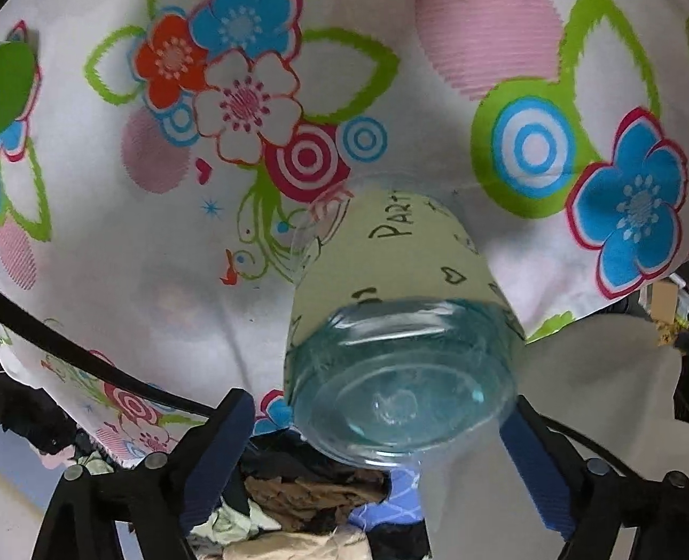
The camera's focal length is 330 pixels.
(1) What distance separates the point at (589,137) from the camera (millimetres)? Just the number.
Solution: 94
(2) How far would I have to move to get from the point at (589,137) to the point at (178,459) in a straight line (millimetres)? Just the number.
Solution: 178
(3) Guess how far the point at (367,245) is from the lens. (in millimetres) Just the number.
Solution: 77
